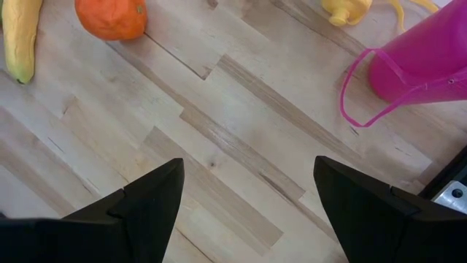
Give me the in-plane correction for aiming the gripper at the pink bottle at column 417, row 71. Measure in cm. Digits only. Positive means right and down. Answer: 12.7, -3.4
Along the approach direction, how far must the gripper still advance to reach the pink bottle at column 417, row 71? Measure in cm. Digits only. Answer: 8.4
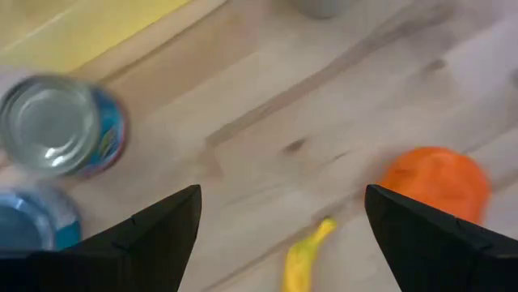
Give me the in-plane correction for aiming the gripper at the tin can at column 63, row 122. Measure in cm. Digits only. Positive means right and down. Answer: -16.1, -0.6
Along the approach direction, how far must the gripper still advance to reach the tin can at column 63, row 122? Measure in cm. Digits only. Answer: 9.5
